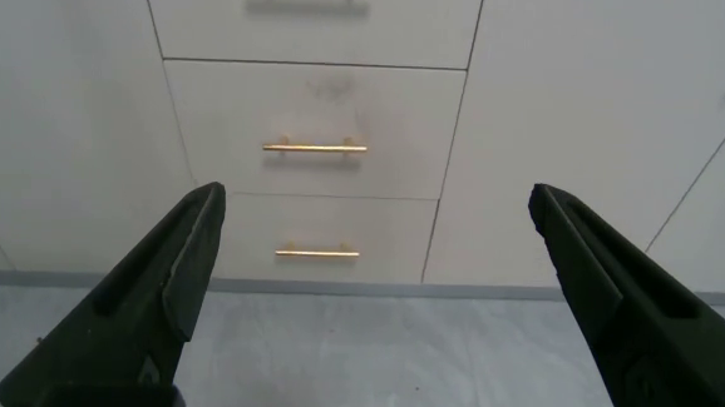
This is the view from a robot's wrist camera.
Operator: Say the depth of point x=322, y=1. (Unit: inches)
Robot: Roughly 20.1 in
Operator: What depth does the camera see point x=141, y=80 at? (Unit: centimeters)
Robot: Roughly 56.3 cm
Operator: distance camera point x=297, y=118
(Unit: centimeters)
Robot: Roughly 62.3 cm
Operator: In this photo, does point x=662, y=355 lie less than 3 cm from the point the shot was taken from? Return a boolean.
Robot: False
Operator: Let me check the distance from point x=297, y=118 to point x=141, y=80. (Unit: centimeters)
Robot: Roughly 22.5 cm
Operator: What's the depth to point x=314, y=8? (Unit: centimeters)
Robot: Roughly 51.5 cm
